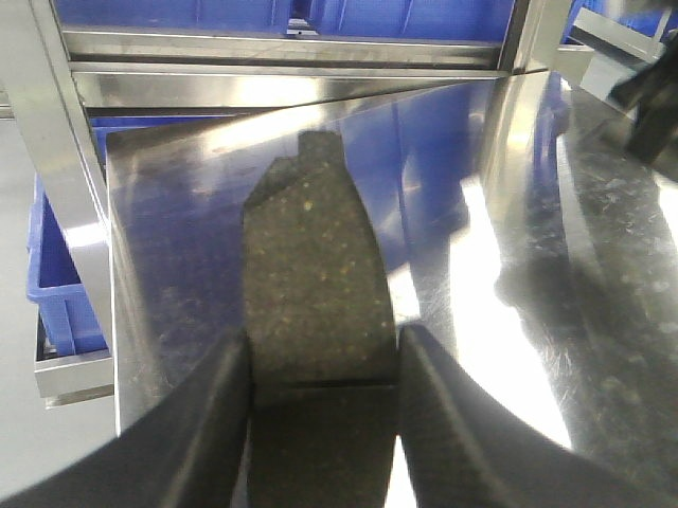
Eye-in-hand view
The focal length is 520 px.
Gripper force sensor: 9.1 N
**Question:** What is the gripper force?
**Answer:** The gripper force is 9.1 N.

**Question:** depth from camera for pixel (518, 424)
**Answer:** 79 millimetres

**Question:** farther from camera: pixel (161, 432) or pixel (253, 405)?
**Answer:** Pixel (253, 405)

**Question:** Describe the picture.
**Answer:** A dark, flat-sided object is seen close up between the gripper's blurry dark fingers, over a reflective metal surface with metal rails and blue parts behind it.

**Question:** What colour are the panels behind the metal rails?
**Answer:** Blue

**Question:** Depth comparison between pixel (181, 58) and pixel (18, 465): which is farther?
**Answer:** Pixel (18, 465)

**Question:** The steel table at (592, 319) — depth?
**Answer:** 394 millimetres

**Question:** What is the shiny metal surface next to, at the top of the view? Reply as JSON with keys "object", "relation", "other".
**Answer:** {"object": "shiny metal surface", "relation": "next to", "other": "metal rails"}

